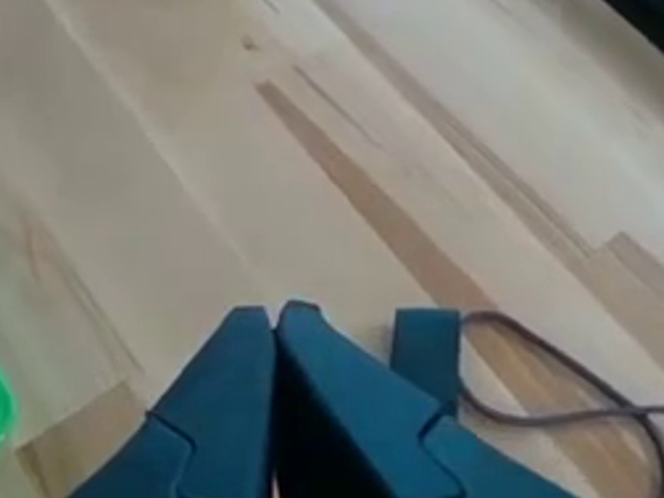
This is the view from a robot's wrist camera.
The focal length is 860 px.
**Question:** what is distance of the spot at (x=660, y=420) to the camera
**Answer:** 27.7 cm.

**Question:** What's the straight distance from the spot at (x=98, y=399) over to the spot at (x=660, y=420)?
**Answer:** 16.9 cm.

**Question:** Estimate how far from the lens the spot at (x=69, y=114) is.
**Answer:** 29.4 cm.

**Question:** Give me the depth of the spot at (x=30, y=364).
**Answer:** 25.4 cm.

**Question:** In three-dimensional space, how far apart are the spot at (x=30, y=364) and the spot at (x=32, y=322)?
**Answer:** 1.4 cm.

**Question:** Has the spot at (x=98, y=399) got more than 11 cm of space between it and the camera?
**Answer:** Yep.

